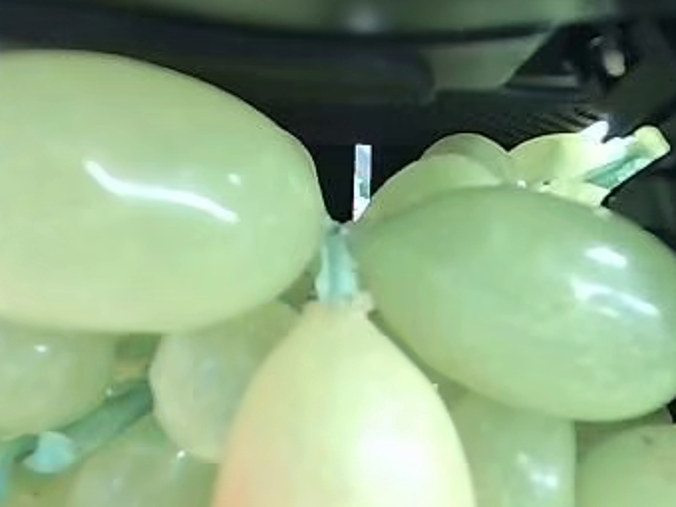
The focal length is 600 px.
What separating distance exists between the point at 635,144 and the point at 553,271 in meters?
0.029

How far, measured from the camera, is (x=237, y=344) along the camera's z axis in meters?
0.067

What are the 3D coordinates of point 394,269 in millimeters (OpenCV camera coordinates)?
(6, 2, 67)

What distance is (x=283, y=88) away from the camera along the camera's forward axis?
6.4cm

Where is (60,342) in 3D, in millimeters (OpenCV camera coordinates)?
(-32, 10, 68)

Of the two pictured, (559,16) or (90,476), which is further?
(90,476)

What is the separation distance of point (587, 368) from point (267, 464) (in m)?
0.033

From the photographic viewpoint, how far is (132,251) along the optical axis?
0.056m

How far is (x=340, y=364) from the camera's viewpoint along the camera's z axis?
60 millimetres

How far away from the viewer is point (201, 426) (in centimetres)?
6.8

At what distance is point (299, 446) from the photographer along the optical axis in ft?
0.182

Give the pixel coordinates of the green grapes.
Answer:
[340, 484]

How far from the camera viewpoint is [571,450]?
67mm

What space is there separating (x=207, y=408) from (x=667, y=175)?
0.054 m

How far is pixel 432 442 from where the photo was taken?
56 millimetres

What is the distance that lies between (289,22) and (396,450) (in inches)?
1.56
